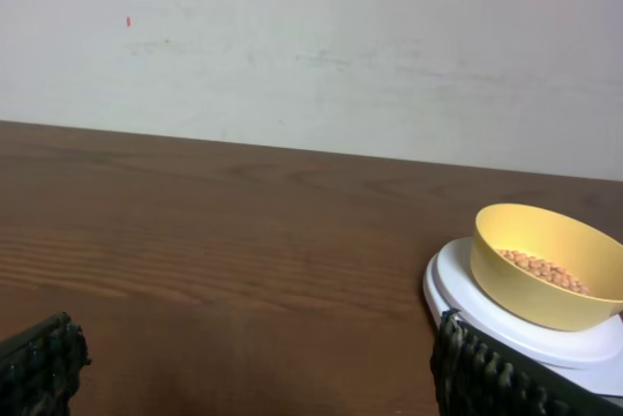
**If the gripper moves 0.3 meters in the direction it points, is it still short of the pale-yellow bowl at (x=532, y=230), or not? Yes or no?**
no

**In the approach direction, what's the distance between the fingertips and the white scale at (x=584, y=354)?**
0.120 meters

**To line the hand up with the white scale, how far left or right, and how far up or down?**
right: 0.228 meters and down: 0.135 meters

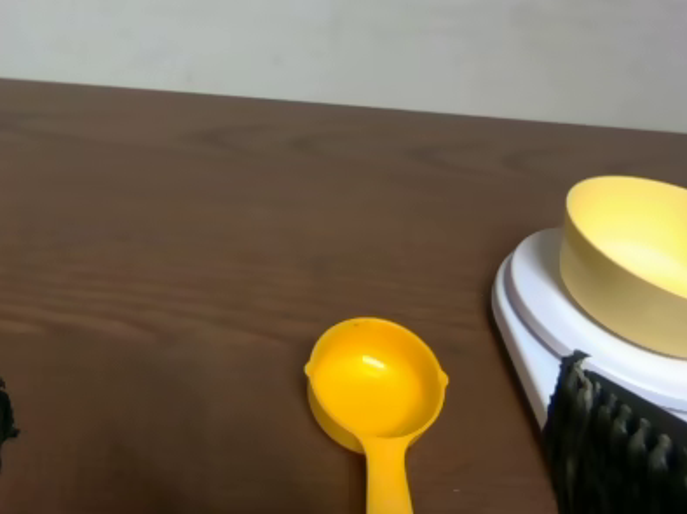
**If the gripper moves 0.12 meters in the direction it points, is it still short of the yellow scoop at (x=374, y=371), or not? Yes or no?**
yes

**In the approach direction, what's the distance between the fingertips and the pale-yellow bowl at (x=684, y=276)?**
0.210 meters

